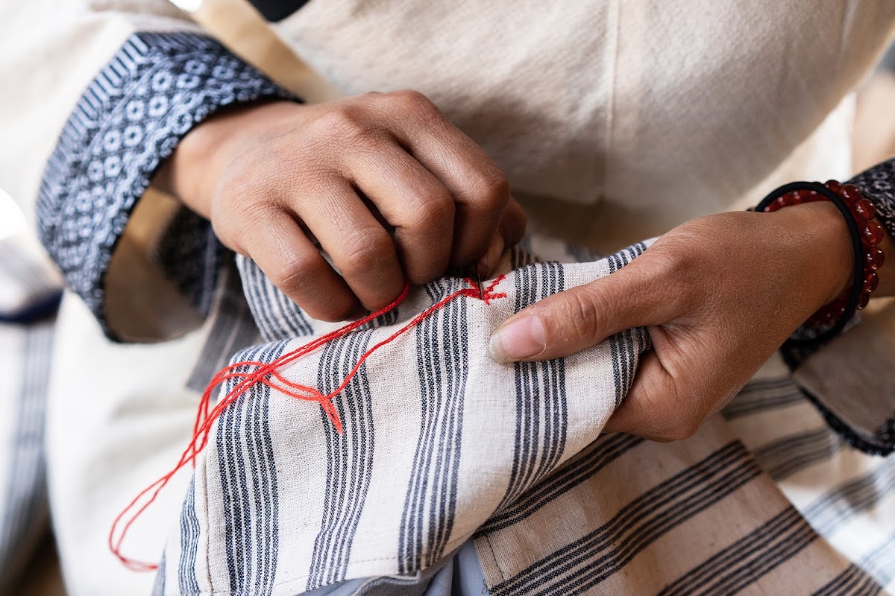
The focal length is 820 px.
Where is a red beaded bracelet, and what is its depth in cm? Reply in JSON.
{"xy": [867, 245], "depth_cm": 28.9}
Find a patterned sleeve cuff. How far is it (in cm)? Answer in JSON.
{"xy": [134, 153], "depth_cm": 32.0}
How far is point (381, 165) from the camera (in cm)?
25.3
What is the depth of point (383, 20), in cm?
30.9
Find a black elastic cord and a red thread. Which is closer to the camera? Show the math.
Black elastic cord: at (855, 250), depth ≈ 28.7 cm
Red thread: at (283, 388), depth ≈ 25.3 cm
Comparison: 25.3 < 28.7
Answer: red thread
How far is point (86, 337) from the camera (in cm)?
37.8
